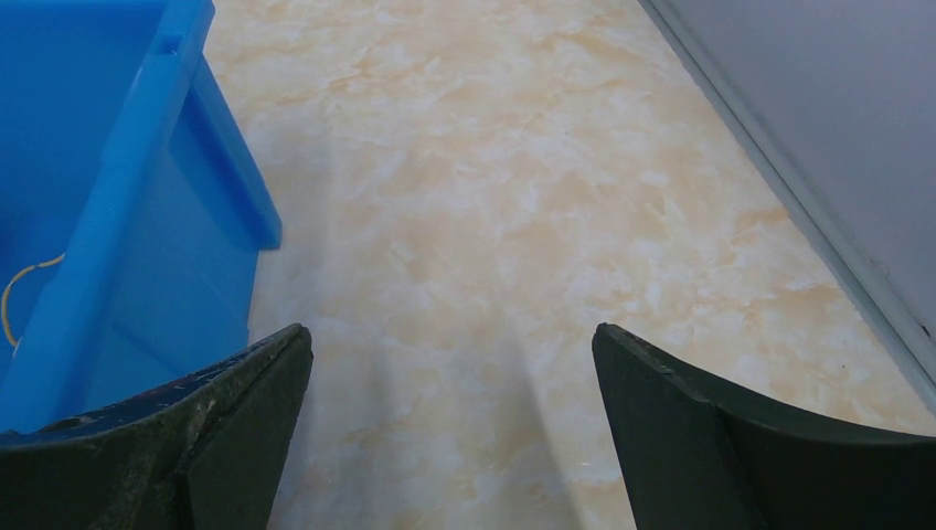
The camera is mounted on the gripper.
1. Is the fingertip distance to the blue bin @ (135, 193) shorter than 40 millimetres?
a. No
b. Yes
a.
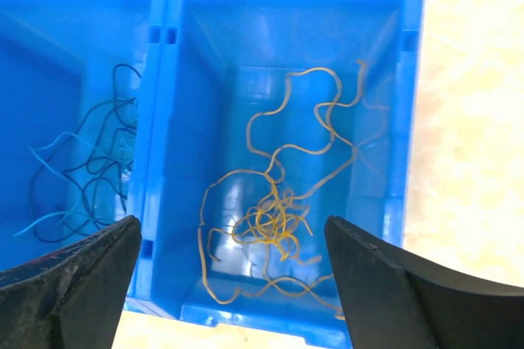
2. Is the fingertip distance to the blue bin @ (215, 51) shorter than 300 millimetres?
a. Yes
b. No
a.
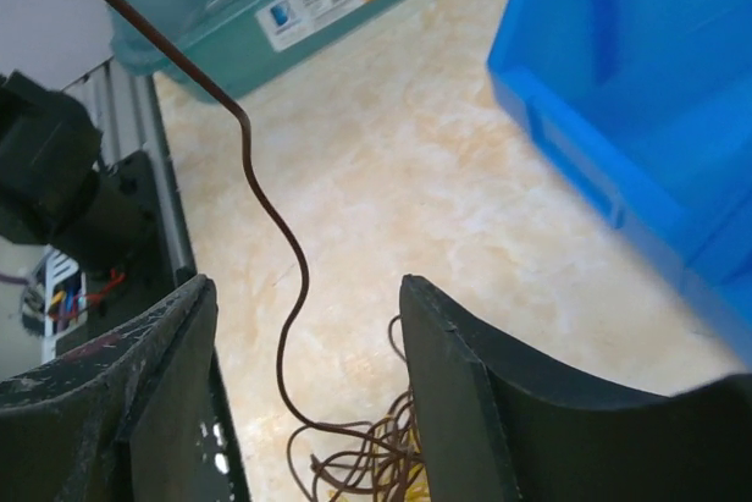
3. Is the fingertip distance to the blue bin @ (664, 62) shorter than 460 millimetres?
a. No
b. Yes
b.
